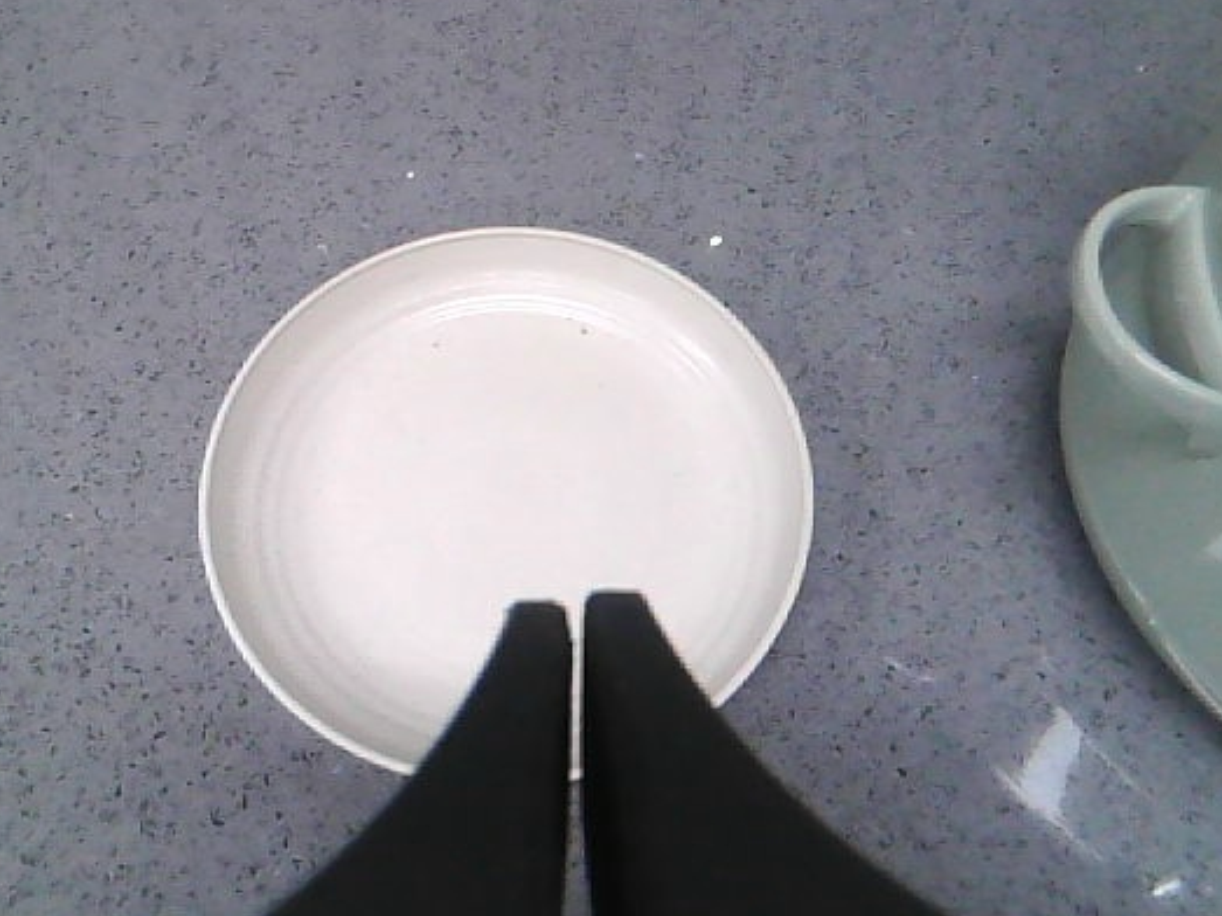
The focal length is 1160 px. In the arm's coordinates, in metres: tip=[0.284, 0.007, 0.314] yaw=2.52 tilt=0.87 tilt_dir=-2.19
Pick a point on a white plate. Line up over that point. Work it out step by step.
White plate: at (496, 419)
Where the gripper would land: (548, 891)
Error right in the picture: about -0.019 m
Error up in the picture: about 0.149 m
Picture right, in the arm's axes = (cos(yaw), sin(yaw)) = (cos(2.52), sin(2.52)) = (-0.813, 0.582)
Picture up, in the arm's axes = (-sin(yaw), cos(yaw)) = (-0.582, -0.813)
Move = error right * picture right + error up * picture up = -0.019 * (-0.813, 0.582) + 0.149 * (-0.582, -0.813) = (-0.071, -0.132) m
Goal = tip + move = (0.284, 0.007) + (-0.071, -0.132) = (0.213, -0.125) m
Length of the move = sqrt((-0.071)^2 + (-0.132)^2) = 0.150 m
Lined up before the move (within 0.02 m)? 0.150 >= 0.02, so no
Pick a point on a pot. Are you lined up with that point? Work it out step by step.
Pot: at (1202, 431)
Where the gripper would land: (548, 891)
Error right in the picture: about 0.160 m
Error up in the picture: about 0.098 m
Picture right, in the arm's axes = (cos(yaw), sin(yaw)) = (cos(2.52), sin(2.52)) = (-0.813, 0.582)
Picture up, in the arm's axes = (-sin(yaw), cos(yaw)) = (-0.582, -0.813)
Move = error right * picture right + error up * picture up = 0.160 * (-0.813, 0.582) + 0.098 * (-0.582, -0.813) = (-0.187, 0.013) m
Goal = tip + move = (0.284, 0.007) + (-0.187, 0.013) = (0.097, 0.020) m
Length of the move = sqrt((-0.187)^2 + 0.013^2) = 0.187 m
Lined up (within 0.02 m)? 0.187 >= 0.02, so no
